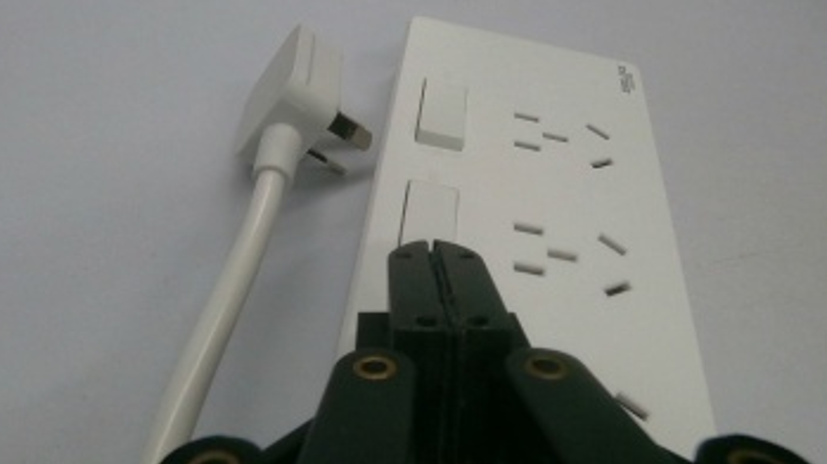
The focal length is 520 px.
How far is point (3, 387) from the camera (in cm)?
12.0
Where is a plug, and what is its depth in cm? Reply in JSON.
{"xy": [297, 98], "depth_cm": 13.7}
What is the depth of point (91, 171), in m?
0.16
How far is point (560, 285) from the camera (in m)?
0.13
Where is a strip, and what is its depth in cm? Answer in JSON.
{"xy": [562, 195], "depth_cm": 14.5}
